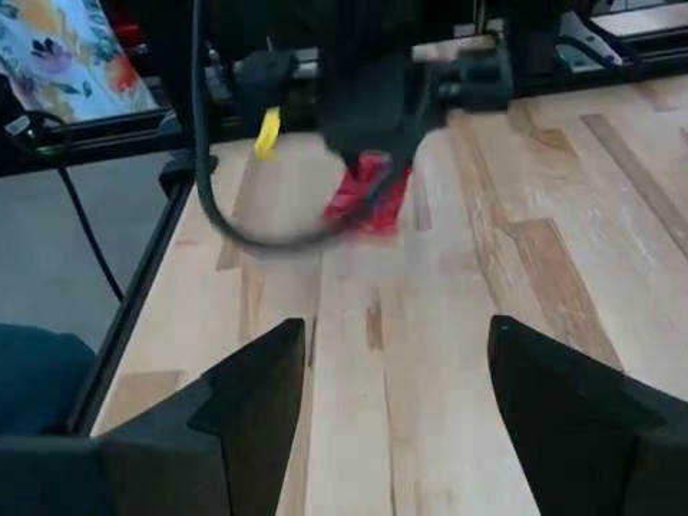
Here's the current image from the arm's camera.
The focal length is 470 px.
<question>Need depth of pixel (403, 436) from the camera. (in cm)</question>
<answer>24.7</answer>
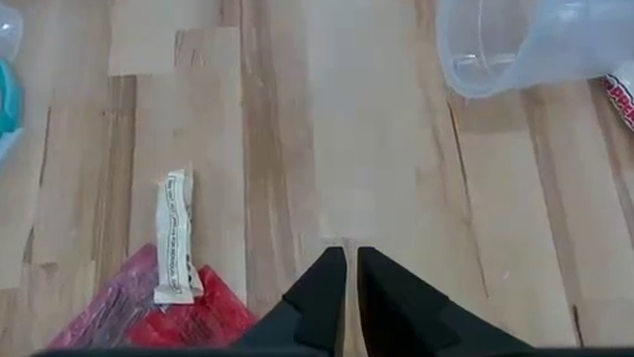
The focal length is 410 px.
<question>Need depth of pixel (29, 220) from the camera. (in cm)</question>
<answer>23.9</answer>
